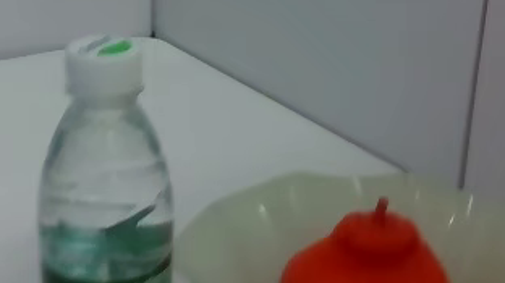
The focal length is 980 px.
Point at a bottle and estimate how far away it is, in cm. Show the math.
Location: (109, 259)
Endpoints: (39, 233), (172, 233)
Size in pixels = 172 - 39 = 133 px
True size ≈ 5.8 cm
Distance from the camera = focal length * true size / size in pixels = 980 * 5.8 / 133 = 42.7 cm
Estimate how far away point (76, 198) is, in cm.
41.6
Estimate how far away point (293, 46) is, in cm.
79.5
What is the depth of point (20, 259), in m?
0.593
